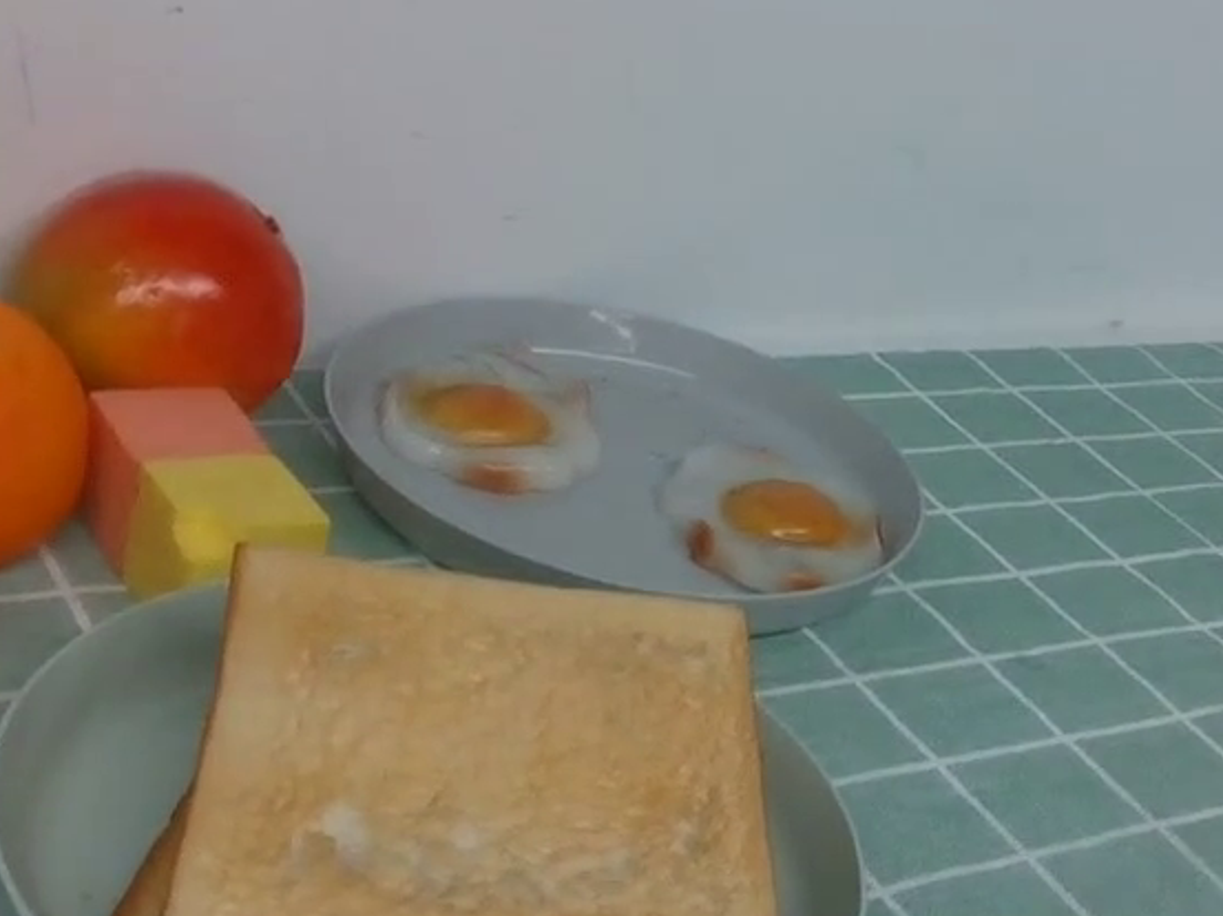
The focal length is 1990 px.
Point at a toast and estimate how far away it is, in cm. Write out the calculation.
Pixel: (476, 804)
Edges: (195, 779), (764, 822)
Size in pixels = sqrt((764 - 195)**2 + (822 - 779)**2) = 571 px
True size ~ 11.6 cm
Depth = focal length * true size / size in pixels = 1990 * 11.6 / 571 = 40.4 cm
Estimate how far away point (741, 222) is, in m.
0.703
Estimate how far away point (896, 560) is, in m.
0.608
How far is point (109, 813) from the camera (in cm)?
43.0
